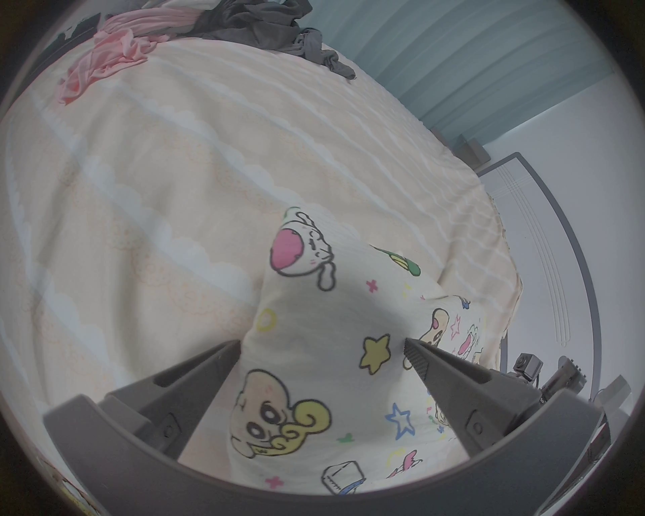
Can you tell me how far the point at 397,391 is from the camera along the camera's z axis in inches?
3.14

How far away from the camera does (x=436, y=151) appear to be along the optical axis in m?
0.572

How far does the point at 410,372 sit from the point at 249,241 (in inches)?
5.12

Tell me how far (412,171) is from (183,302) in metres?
0.388

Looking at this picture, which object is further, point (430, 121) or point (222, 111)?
point (430, 121)

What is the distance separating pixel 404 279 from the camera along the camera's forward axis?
10.4 centimetres

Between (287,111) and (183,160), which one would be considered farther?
(287,111)

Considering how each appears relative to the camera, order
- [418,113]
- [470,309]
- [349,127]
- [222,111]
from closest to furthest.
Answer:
1. [222,111]
2. [470,309]
3. [349,127]
4. [418,113]

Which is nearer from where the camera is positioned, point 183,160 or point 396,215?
point 183,160

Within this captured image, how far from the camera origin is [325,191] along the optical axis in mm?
150

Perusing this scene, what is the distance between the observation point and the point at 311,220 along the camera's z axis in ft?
0.345

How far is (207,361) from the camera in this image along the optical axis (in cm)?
6.1

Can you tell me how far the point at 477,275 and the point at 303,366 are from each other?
0.438m

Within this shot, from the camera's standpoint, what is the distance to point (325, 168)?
161mm

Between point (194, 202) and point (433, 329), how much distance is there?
6.90 inches

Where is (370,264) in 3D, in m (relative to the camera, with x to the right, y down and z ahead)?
(0.027, 0.004, 0.094)

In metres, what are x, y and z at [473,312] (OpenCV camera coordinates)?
(0.167, 0.060, 0.149)

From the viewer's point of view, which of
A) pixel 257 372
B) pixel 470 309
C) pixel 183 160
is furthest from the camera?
pixel 470 309

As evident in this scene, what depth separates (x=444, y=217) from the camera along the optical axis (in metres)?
0.306

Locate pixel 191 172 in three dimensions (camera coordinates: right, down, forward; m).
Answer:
(-0.087, -0.057, 0.092)

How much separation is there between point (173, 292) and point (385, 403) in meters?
0.126

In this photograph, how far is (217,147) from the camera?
10.6 centimetres

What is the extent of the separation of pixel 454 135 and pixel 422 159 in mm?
1254
